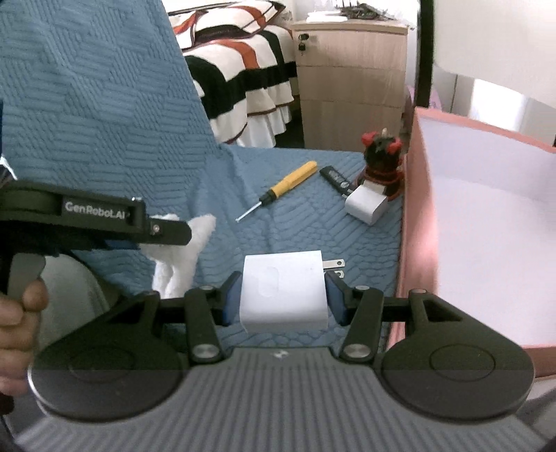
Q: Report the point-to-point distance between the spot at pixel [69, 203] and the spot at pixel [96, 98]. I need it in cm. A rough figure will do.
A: 30 cm
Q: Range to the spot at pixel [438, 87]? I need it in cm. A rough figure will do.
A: 105 cm
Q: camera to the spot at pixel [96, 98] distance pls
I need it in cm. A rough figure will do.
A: 27 cm
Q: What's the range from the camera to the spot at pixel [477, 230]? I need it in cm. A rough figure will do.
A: 30 cm
